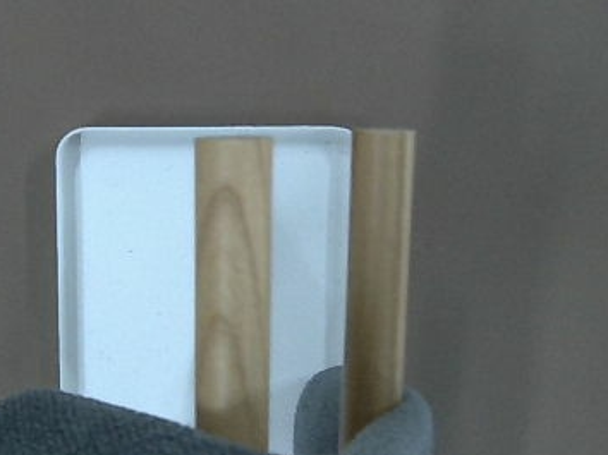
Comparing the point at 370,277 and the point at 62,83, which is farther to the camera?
the point at 62,83

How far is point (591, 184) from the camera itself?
1.052ft

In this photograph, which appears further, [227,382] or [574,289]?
[574,289]

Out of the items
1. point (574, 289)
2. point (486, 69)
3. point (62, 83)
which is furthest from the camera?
point (574, 289)

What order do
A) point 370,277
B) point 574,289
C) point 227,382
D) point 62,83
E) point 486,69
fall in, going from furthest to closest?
point 574,289 → point 486,69 → point 62,83 → point 370,277 → point 227,382

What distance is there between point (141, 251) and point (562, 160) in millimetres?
164

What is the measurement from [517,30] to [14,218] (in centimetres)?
19.5

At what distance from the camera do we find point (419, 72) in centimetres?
29.6

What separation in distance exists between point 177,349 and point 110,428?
0.461ft

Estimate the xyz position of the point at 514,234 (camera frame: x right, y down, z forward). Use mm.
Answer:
(80, 3, 315)

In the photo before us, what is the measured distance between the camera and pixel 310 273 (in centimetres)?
29.4

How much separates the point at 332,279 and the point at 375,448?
0.143 metres

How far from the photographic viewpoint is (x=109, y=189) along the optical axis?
0.885ft

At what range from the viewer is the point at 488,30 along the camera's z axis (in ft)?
0.986

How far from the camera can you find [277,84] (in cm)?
28.2

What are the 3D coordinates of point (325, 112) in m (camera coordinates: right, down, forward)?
(0.008, -0.041, 0.288)

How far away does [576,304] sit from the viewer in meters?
0.326

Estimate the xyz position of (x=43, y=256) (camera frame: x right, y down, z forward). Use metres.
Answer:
(-0.089, 0.010, 0.268)

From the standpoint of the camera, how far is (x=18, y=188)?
26.3 centimetres

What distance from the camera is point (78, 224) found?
0.268m

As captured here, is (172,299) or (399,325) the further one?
(172,299)

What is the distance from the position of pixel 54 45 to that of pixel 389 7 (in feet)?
0.389

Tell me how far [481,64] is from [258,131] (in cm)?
8.8
